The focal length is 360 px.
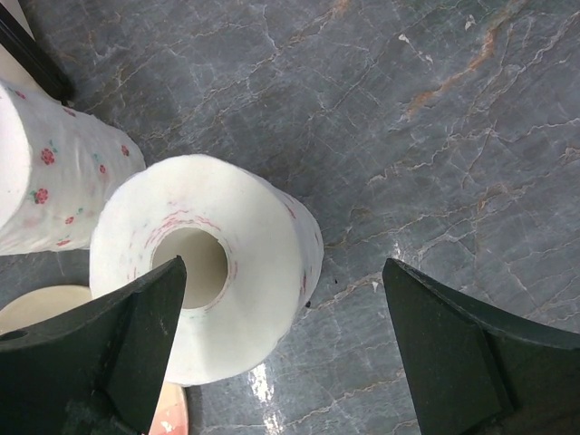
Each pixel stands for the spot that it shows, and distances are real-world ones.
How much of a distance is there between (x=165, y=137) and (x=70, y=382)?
9.97 inches

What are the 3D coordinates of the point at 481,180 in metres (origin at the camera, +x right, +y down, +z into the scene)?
(0.139, -0.027, 0.252)

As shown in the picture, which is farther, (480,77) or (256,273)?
(480,77)

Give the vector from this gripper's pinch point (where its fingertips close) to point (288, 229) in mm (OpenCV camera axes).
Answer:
(2, -16, 9)

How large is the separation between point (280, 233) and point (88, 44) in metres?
0.28

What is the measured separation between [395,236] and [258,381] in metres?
0.15

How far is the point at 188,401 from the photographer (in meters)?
0.28

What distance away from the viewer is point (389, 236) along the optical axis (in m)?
0.26

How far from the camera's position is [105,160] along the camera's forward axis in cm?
24.7

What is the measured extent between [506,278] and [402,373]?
10.0 cm

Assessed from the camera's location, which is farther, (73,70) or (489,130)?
(73,70)

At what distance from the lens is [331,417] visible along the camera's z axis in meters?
0.26

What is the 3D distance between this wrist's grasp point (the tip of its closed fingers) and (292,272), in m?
0.009

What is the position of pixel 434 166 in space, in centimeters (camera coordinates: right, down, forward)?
(10.7, -3.8, 25.8)

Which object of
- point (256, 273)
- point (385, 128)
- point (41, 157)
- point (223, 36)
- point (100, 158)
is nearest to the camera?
point (256, 273)

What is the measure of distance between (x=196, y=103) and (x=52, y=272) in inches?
7.65

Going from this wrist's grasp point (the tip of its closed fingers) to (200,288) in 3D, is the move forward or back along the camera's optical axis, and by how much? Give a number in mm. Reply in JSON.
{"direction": "forward", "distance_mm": 23}

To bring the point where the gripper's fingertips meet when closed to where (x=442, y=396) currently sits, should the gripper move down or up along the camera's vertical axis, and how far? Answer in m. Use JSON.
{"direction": "down", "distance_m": 0.028}

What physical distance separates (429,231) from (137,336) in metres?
0.21

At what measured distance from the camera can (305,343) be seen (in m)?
0.27

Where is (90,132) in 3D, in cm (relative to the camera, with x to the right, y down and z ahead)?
(-13.6, -5.9, 24.2)

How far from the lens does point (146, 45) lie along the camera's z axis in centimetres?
30.2

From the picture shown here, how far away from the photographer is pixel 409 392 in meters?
0.26

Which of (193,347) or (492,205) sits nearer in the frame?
(193,347)

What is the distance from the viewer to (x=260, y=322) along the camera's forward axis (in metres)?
0.16

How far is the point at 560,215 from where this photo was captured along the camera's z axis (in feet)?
0.80

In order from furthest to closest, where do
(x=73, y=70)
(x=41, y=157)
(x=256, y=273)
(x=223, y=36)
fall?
1. (x=73, y=70)
2. (x=223, y=36)
3. (x=41, y=157)
4. (x=256, y=273)
